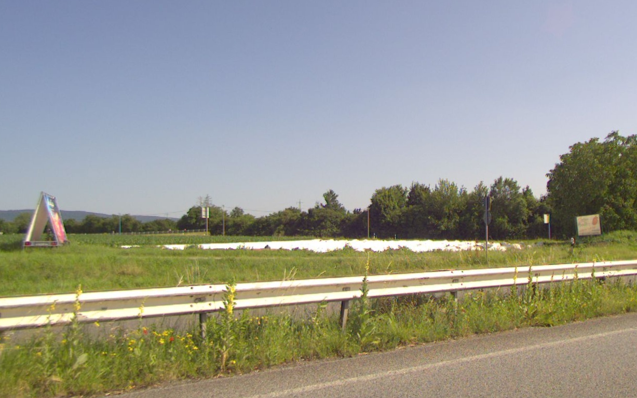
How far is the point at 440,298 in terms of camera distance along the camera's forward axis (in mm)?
7870

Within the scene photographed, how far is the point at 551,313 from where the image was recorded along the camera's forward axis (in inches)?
300

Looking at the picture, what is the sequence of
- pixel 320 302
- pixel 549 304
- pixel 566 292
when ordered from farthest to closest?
pixel 566 292 > pixel 549 304 > pixel 320 302

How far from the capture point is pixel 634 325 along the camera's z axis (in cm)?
681

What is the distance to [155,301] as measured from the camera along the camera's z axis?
229 inches

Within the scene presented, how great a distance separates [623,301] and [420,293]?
12.4 feet

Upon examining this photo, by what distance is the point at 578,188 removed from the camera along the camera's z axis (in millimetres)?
46439

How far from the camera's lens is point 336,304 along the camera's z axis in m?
8.01

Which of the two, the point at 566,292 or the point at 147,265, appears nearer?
the point at 566,292

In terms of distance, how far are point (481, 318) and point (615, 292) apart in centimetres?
338

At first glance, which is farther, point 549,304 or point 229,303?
point 549,304

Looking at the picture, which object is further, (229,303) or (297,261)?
(297,261)

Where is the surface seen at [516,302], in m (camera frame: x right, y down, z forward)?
(3.07, 1.54, 7.67)

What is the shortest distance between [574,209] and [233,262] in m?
38.8

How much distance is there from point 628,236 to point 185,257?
35.7 m

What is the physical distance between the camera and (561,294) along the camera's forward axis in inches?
334

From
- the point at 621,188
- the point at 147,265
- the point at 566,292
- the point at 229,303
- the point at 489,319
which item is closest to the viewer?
the point at 229,303

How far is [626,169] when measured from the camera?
145 feet

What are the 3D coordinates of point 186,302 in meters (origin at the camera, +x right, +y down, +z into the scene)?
(-1.50, 1.14, 5.94)

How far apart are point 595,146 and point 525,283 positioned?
48135 millimetres

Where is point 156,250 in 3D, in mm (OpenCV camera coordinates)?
(-7185, 2246, 23336)

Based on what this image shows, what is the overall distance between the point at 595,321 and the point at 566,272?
2.19 m

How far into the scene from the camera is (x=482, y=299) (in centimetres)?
850
